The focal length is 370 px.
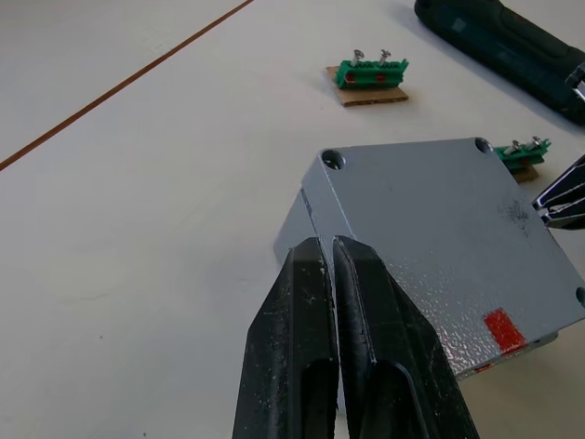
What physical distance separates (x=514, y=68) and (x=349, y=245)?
0.898ft

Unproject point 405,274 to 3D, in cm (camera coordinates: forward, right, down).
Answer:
(10.4, 3.2, 1.6)

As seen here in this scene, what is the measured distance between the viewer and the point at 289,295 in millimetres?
71

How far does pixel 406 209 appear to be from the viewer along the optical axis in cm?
11.4

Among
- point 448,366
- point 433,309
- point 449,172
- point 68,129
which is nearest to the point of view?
point 448,366

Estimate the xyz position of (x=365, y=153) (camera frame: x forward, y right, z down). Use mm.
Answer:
(119, 24, -21)

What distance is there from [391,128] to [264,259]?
0.406 feet

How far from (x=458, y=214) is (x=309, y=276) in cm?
6.9

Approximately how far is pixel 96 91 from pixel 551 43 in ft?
1.017

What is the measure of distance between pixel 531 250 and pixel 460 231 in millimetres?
27

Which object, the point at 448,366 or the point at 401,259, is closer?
the point at 448,366

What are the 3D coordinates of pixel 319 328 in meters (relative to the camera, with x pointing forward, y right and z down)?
(0.063, 0.005, 0.019)

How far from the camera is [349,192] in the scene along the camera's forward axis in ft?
0.361

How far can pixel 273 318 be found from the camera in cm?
6.8

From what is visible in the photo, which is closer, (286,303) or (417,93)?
(286,303)

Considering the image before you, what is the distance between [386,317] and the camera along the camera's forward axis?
0.214 feet

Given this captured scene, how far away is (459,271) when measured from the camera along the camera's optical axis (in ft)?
0.362

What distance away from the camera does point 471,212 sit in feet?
0.399

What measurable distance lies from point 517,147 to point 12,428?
0.261 metres

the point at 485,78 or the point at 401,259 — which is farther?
the point at 485,78

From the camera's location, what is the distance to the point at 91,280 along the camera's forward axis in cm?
12.5

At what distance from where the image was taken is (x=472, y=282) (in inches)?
4.32

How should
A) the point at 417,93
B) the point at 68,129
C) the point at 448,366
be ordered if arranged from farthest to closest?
the point at 417,93 → the point at 68,129 → the point at 448,366
